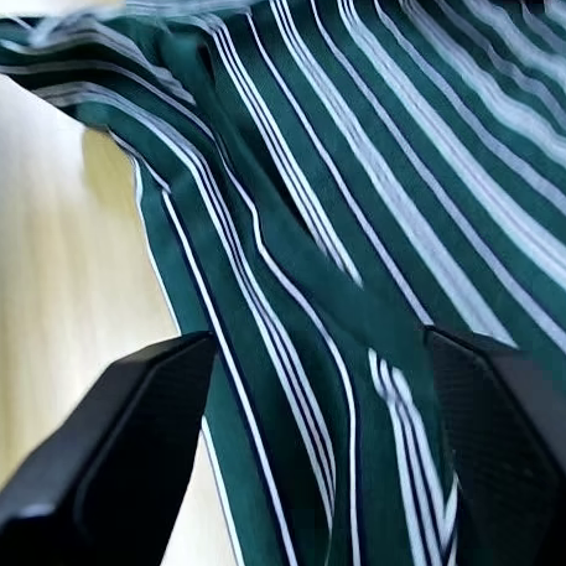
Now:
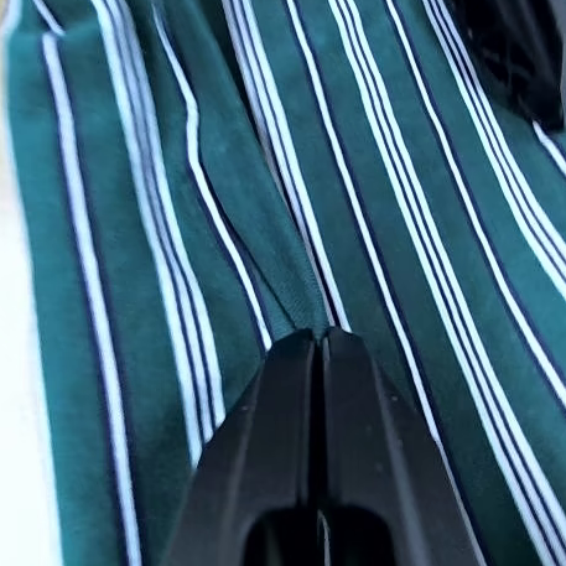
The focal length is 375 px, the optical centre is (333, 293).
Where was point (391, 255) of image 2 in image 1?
[420, 272]
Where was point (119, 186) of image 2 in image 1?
[221, 268]
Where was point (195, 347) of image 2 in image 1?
[290, 365]
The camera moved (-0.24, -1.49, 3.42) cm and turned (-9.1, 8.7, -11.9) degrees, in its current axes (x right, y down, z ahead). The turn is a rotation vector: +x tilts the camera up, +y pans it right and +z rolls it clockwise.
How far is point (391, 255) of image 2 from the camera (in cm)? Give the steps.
Match in image 1: (420, 272)
Lens distortion: small
With the camera's turn undone = (420, 272) rotated by (9.1, -8.7, 11.9) degrees = (371, 225)
Disparity in y = 225 - 255 = -30 px
Pixels from centre = 225 - 293 = -68 px
Depth = (focal length × move down - pixels from centre × move ahead) / disparity = (375 × (-1.49) - (-68) × 3.42) / (-30) = (-558.75 - (-232.56)) / (-30) = -326.19 / (-30) = 10.9 cm
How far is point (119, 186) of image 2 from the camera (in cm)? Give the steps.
Match in image 1: (221, 268)
Lens distortion: small
With the camera's turn undone = (221, 268) rotated by (9.1, -8.7, 11.9) degrees = (166, 173)
Disparity in x = 166 - 119 = 47 px
Pixels from centre = 166 - 333 = -167 px
Depth = (focal length × move right - pixels from centre × move ahead) / disparity = (375 × (-0.24) - (-167) × 3.42) / 47 = (-90 - (-571.14)) / 47 = 481.14 / 47 = 10.2 cm
